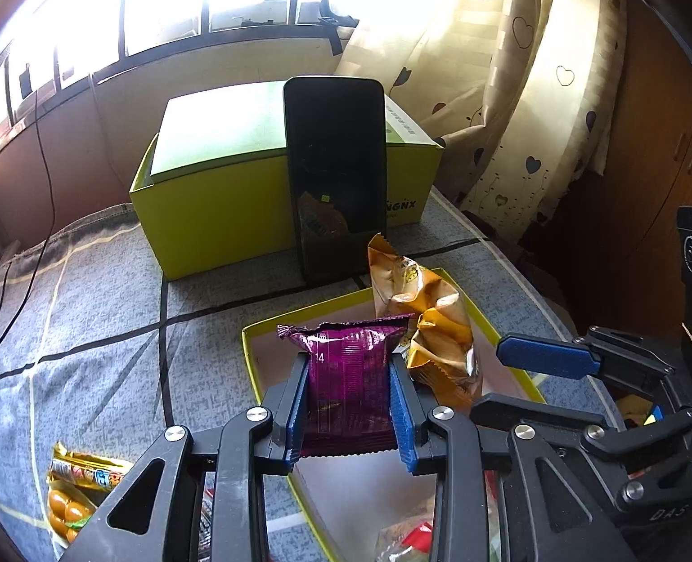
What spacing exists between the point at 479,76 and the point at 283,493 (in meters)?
0.572

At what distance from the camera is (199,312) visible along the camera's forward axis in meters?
0.193

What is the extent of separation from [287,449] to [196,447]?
0.028 metres

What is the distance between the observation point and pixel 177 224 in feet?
0.586

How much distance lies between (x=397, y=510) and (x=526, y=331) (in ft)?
0.598

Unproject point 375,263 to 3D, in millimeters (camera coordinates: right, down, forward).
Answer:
(15, -9, 144)

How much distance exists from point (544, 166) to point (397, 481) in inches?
29.49

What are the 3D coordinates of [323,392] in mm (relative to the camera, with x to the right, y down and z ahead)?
(-9, 43, 101)

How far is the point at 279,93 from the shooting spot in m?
0.223

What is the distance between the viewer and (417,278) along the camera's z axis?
0.138m

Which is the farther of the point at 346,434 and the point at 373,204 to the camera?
the point at 373,204

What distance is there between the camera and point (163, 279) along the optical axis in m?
0.210

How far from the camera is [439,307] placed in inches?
4.97

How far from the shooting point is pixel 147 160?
183mm

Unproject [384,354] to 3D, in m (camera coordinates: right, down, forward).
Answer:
(0.016, 0.030, 0.109)

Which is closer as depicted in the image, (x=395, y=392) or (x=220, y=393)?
(x=395, y=392)

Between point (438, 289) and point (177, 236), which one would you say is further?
point (177, 236)

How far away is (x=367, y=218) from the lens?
0.712 feet

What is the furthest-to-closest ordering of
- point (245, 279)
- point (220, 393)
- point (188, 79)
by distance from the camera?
point (188, 79), point (245, 279), point (220, 393)

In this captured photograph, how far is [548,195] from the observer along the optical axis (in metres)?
0.604

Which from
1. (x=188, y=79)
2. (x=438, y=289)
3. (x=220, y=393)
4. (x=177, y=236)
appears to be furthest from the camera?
(x=188, y=79)

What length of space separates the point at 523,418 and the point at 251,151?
0.694 feet

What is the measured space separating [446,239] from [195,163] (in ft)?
0.818
